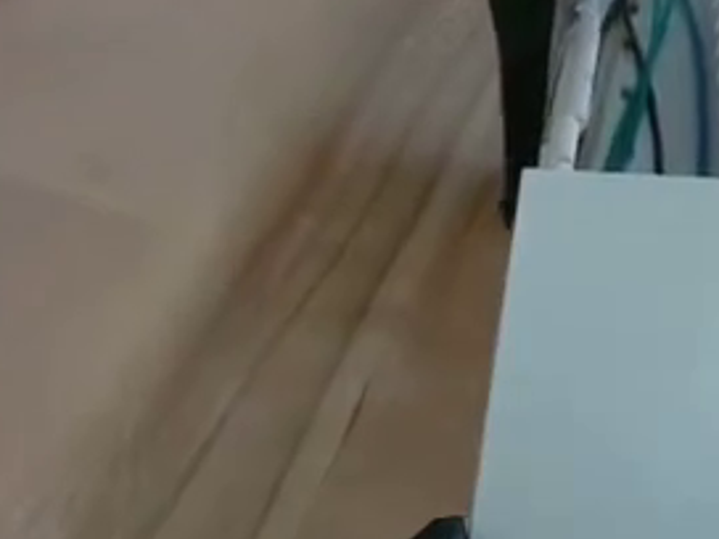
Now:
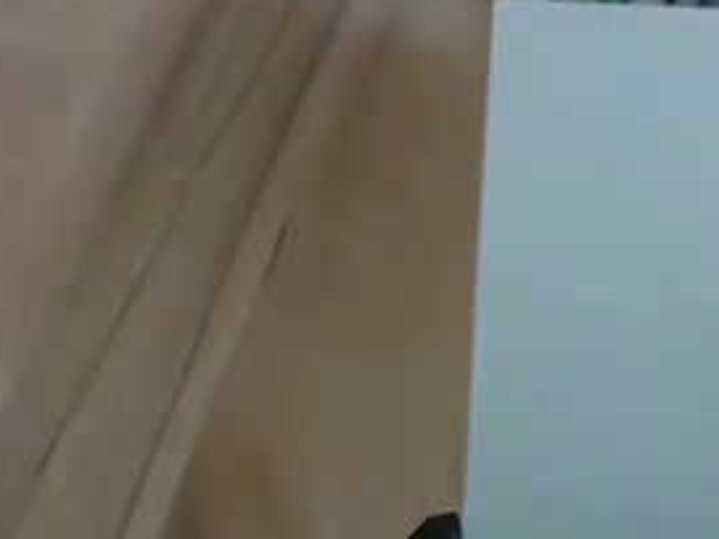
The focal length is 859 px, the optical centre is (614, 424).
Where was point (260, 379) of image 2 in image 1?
out of view
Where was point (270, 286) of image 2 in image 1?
[350, 447]
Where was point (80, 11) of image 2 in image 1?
[187, 185]
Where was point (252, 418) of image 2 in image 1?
out of view
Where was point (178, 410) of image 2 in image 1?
out of view
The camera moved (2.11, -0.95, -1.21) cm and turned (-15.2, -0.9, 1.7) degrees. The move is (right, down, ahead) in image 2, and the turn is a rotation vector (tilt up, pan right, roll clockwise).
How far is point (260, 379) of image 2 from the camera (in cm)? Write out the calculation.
Same point in image 1: out of view, so can't triangulate
Depth by eye ≈ 16.7 cm
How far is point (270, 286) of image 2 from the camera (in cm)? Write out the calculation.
Same point in image 1: (350, 447)
Lens distortion: small
Corrected for the turn = (350, 447) rotated by (15.2, 0.9, -1.7) degrees = (355, 224)
Parallax in x = 355 - 270 = 85 px
Pixels from centre = 355 - 614 = -259 px
Depth = (focal length · move right - pixels from centre · move ahead) / parallax = (859 · 2.11 - (-259) · (-1.21)) / 85 = (1812.49 - 313.39) / 85 = 1499.1 / 85 = 17.6 cm
